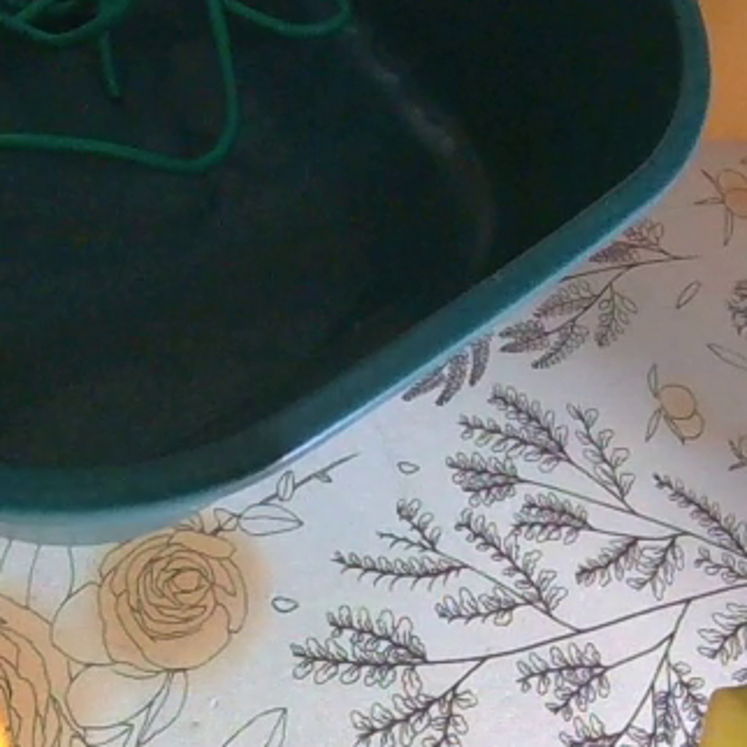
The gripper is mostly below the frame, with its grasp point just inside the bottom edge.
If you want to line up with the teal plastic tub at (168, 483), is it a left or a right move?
left
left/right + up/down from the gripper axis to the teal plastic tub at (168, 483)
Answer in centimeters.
2.1 centimeters to the left; 2.1 centimeters up
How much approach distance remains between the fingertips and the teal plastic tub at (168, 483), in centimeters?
1.8 centimeters
